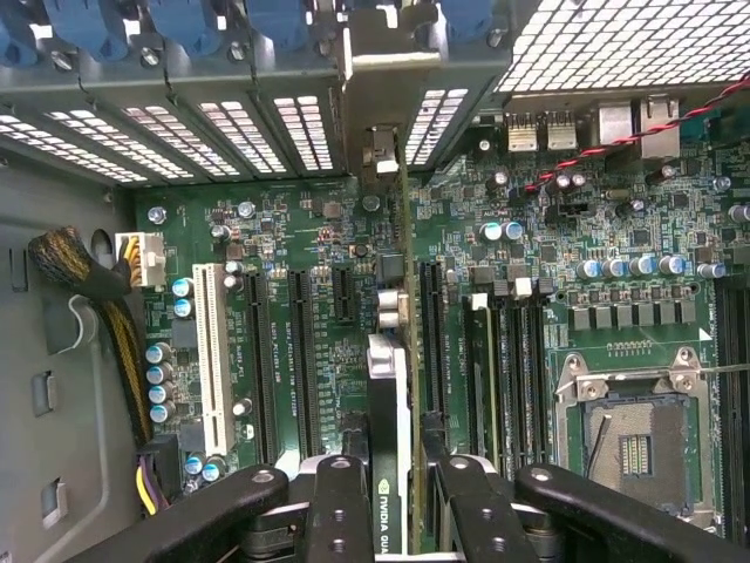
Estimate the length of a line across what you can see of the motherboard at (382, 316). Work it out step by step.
Real size ≈ 27.8 cm
Opposite edges: (145, 302), (718, 336)
Size in pixels = √((718 - 145)² + (336 - 302)²) = 574 px
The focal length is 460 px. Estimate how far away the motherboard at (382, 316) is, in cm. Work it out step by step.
Distance = focal length · real size / size in pixels = 460 · 27.8 / 574 = 22.3 cm
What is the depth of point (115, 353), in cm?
20.2
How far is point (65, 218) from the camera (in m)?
0.174
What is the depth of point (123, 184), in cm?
20.4
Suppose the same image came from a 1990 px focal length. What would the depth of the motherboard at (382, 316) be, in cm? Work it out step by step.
Distance = focal length · real size / size in pixels = 1990 · 27.8 / 574 = 96.4 cm
